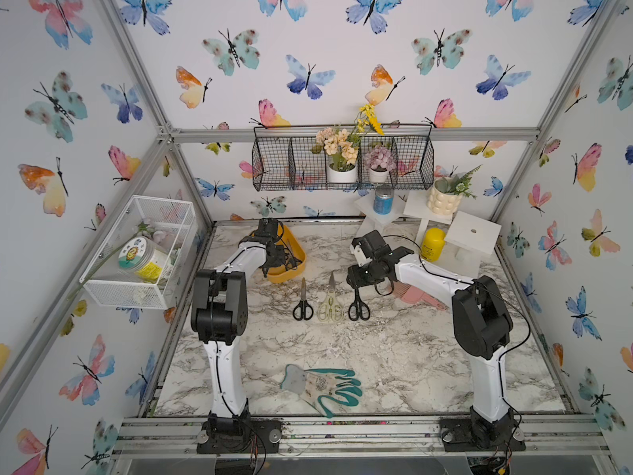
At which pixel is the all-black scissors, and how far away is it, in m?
(357, 310), 0.983 m
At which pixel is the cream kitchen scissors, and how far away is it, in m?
(331, 307), 0.983 m
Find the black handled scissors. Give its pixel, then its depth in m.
(304, 309), 0.983 m
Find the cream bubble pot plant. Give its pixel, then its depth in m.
(444, 200), 0.891 m
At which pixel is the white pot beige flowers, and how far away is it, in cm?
(342, 146), 82.1 cm
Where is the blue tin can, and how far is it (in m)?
(384, 196), 0.986 m
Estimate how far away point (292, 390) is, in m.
0.816
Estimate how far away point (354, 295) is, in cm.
102.0
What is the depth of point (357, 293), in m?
1.024
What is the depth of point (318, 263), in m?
1.117
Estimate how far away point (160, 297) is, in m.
0.644
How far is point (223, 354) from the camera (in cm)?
58.8
